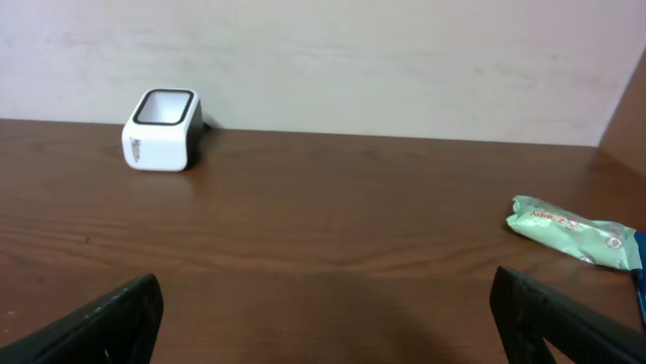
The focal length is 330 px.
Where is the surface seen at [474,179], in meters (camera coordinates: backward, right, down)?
(-0.497, 0.236, -0.002)

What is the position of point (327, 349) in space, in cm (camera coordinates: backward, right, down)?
(-25.6, 0.6, 13.2)

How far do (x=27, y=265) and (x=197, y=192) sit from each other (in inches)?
7.12

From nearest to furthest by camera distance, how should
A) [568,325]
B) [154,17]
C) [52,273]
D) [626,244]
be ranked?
1. [568,325]
2. [52,273]
3. [626,244]
4. [154,17]

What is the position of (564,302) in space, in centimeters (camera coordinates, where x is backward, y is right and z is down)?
(-7.1, 5.4, 2.7)

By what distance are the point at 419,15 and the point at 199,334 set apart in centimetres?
51.6

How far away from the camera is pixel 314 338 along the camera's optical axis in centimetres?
26.4

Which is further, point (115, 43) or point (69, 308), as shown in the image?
point (115, 43)

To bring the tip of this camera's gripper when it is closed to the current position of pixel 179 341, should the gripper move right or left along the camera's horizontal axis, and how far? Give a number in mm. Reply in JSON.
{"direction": "left", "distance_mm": 110}

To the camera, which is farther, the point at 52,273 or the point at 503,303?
the point at 52,273

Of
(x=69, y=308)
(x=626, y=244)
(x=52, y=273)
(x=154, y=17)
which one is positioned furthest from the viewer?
(x=154, y=17)

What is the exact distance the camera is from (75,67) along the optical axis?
1.809 ft

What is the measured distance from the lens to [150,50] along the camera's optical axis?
535 mm

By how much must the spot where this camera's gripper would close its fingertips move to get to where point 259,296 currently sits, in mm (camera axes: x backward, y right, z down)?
(-201, -54, 70)

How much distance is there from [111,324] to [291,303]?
233 millimetres

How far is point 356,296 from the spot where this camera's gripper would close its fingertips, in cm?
22.1

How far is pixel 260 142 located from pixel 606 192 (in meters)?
0.544

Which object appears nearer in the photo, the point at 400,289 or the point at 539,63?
the point at 400,289

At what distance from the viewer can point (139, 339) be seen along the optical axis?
83 millimetres

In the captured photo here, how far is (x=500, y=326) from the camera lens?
0.091 metres

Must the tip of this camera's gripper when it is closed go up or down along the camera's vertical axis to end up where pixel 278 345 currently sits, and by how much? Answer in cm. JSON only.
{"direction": "down", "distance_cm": 9.5}

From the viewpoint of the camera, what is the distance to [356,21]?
20.12 inches

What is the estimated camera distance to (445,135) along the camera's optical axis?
0.608 metres

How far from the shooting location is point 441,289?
1.025 feet

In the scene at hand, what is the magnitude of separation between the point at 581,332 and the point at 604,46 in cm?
66.6

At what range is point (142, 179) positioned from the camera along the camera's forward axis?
0.450 metres

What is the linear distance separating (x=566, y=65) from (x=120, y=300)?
0.689 m
